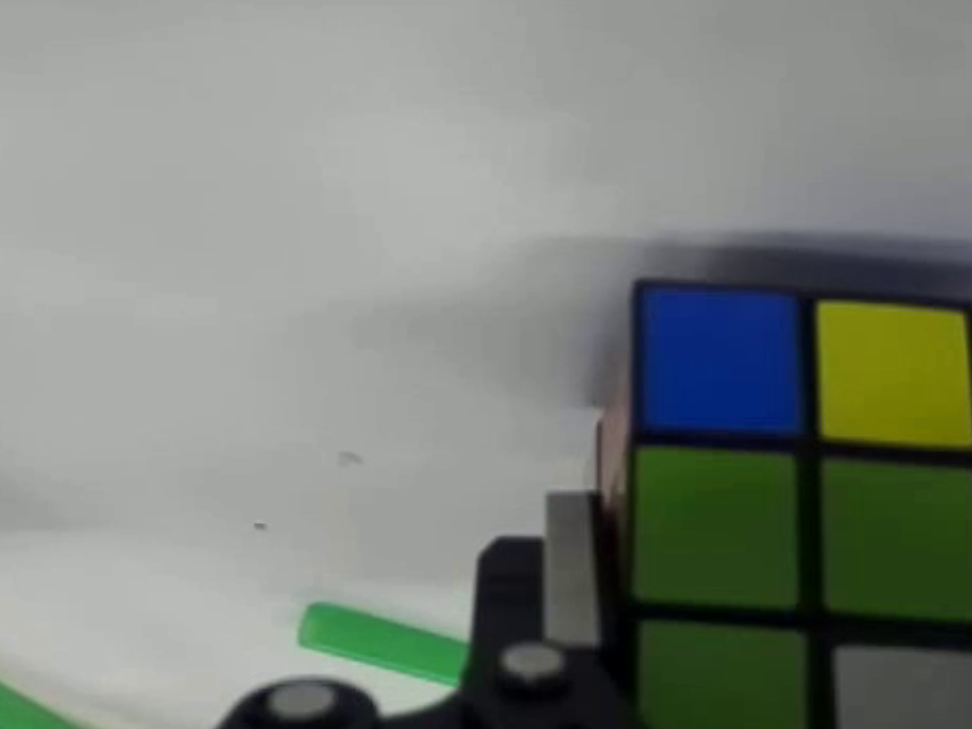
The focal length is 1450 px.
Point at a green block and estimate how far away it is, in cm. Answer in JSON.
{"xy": [714, 494], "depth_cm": 14.7}
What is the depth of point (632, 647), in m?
0.14
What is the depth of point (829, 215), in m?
0.16
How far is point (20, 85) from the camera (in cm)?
14.1
